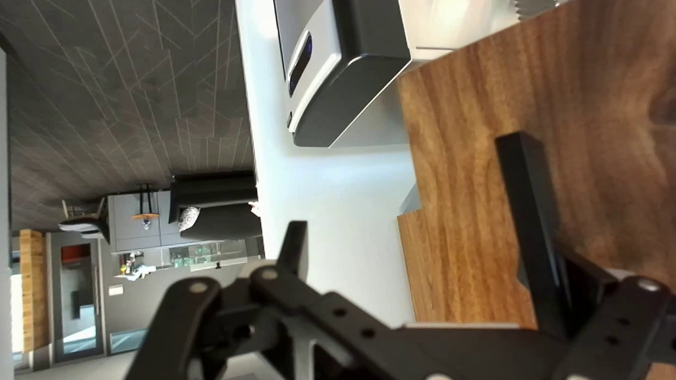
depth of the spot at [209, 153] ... 403.9 centimetres.
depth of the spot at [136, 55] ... 233.9 centimetres.
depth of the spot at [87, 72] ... 242.9 centimetres.
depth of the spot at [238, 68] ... 266.8 centimetres.
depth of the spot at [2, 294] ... 195.4 centimetres.
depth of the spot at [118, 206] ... 460.9 centimetres.
